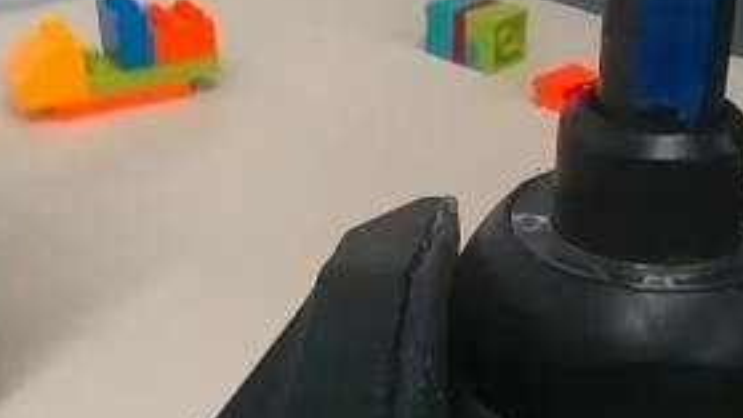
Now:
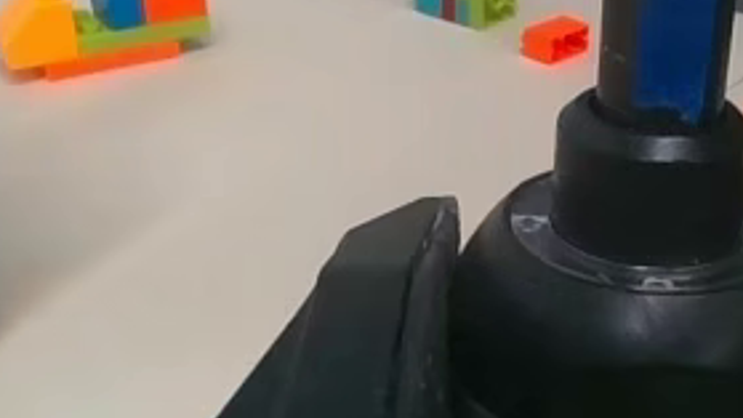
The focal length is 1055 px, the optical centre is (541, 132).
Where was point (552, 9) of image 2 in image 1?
[563, 55]
